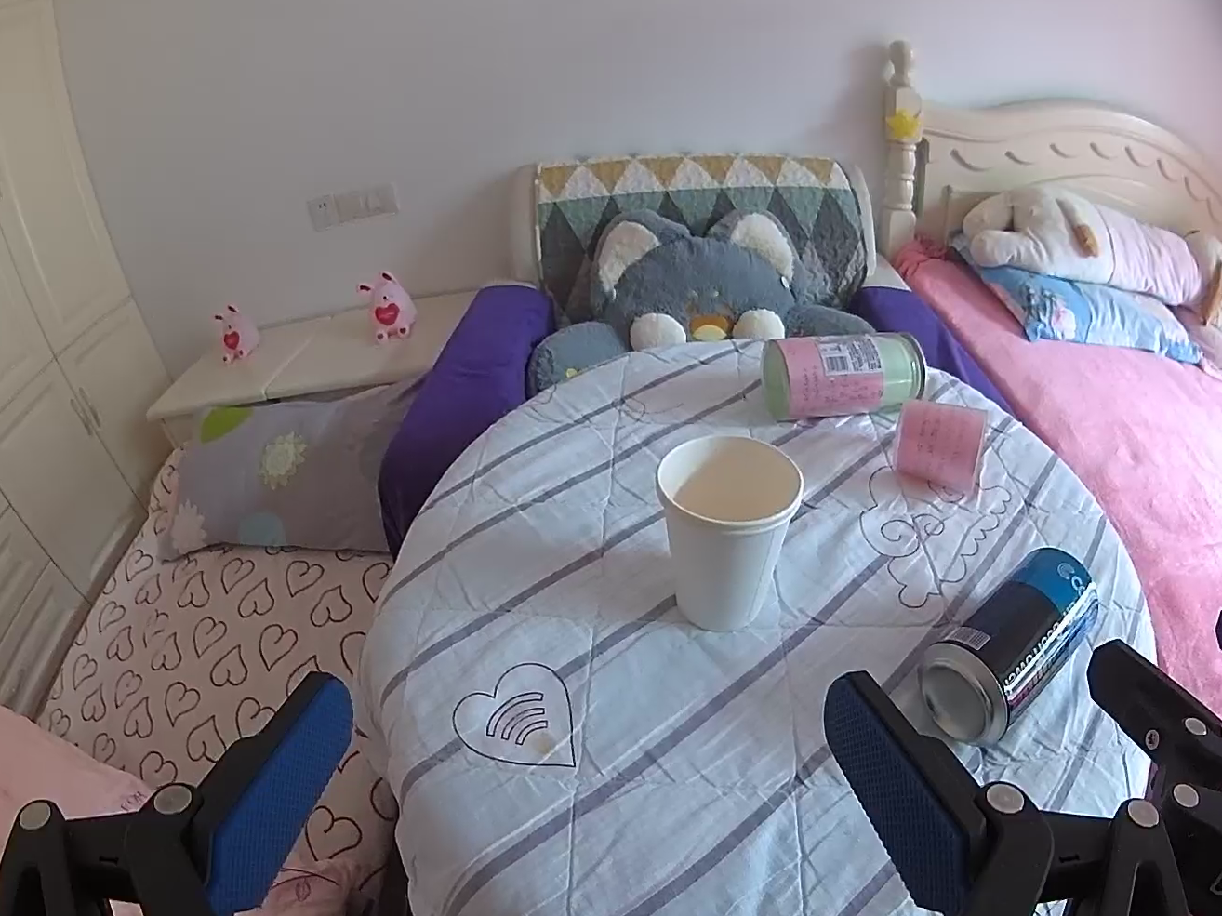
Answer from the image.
Length of the white paper cup near (728, 493) (longest side)?
10.4 centimeters
Compare the depth of the pink cup near (940, 439) and the blue can near (976, 678). Which is farther?
The pink cup
Any idea how far the pink cup near (940, 439) is from the blue can near (976, 678)?
20.0 centimeters
Can you measure the plush toy near (667, 284) to the white nightstand near (336, 351)?
80.6 centimeters
